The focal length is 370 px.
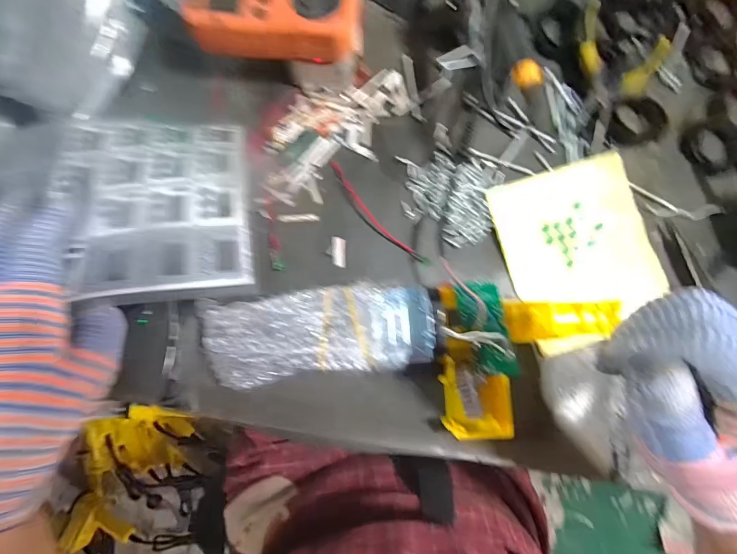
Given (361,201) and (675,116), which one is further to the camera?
(675,116)

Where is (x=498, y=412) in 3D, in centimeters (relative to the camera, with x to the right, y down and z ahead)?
(10.3, 10.7, 28.9)

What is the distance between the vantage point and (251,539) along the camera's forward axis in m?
0.369

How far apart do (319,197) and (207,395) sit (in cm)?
18.9

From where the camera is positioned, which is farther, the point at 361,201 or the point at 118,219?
the point at 361,201

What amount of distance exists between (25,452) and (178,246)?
5.12 inches

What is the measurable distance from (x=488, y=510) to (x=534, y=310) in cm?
19.6

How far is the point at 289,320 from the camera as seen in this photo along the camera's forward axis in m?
0.287

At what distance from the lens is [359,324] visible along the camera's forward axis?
11.27 inches

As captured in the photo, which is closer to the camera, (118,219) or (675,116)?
(118,219)

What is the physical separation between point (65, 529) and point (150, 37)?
3.790 ft

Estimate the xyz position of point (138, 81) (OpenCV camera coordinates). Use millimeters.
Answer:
(-213, -181, 338)

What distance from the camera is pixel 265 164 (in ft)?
1.046

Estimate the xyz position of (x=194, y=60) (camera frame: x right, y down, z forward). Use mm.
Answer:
(-166, -207, 349)

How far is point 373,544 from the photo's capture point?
246mm

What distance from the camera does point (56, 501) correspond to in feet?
3.056

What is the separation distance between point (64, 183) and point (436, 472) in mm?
383

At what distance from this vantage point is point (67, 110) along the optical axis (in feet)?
0.998

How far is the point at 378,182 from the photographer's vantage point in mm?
334

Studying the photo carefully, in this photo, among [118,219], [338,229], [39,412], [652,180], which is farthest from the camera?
[652,180]

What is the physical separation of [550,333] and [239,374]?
0.256m

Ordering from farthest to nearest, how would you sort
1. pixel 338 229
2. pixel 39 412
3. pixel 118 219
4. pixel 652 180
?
pixel 652 180 > pixel 338 229 > pixel 118 219 > pixel 39 412

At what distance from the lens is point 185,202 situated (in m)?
0.256
